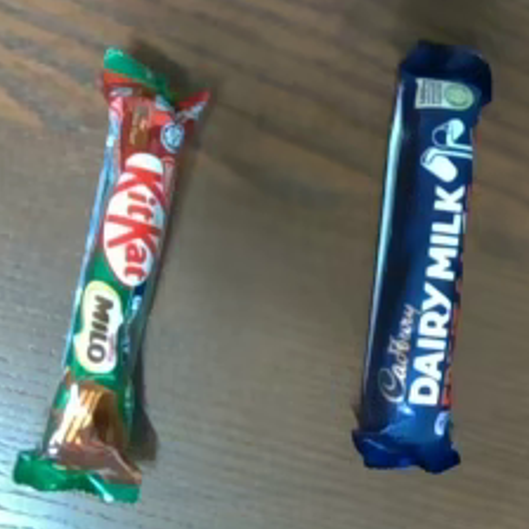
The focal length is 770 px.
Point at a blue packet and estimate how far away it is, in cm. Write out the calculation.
Location: (405, 440)
Opposite edges: (404, 467), (440, 45)
Span in pixels = sqrt((440 - 404)^2 + (467 - 45)^2) = 424 px
Physical span: about 14.2 cm
Depth = focal length * physical span / span in pixels = 770 * 14.2 / 424 = 25.8 cm
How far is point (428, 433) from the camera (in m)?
0.255
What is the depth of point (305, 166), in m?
0.274
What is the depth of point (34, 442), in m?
0.257
